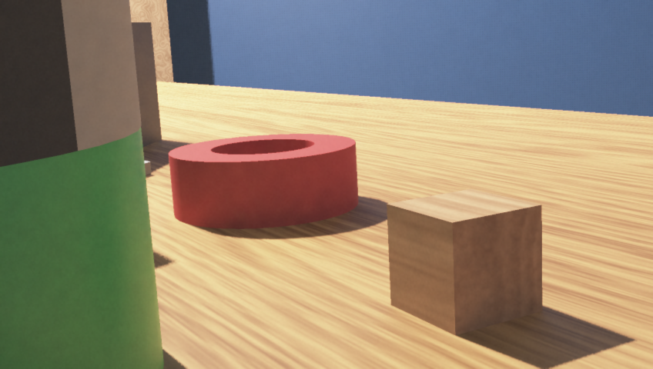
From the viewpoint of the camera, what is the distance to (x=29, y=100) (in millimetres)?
96

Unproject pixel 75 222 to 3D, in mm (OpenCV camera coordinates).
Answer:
(-32, 5, 104)

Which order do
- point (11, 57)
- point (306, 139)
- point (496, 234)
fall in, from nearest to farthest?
point (11, 57)
point (496, 234)
point (306, 139)

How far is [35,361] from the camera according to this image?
0.325ft

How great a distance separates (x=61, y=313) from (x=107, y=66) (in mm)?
33

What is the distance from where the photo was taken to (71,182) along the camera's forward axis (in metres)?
0.103

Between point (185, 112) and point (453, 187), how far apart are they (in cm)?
35.6

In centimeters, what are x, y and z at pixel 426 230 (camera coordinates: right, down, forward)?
(1.8, 0.8, 14.6)

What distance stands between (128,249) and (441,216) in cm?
5.6

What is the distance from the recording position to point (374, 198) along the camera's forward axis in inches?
10.22

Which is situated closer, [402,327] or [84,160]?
[84,160]

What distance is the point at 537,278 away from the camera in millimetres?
150

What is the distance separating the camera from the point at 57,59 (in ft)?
0.327

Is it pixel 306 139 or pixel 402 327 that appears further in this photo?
pixel 306 139

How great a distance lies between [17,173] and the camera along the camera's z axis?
0.313 ft

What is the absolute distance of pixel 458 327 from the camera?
143mm

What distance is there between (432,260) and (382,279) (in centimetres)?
3.3

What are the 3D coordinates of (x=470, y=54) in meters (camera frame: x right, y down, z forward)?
(0.491, -0.444, 2.796)

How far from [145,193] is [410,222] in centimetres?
4.9

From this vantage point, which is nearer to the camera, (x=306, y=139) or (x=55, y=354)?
(x=55, y=354)

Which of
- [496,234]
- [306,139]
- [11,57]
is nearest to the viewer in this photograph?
[11,57]

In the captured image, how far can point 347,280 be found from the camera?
17.7cm

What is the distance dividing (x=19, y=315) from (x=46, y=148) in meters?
0.020
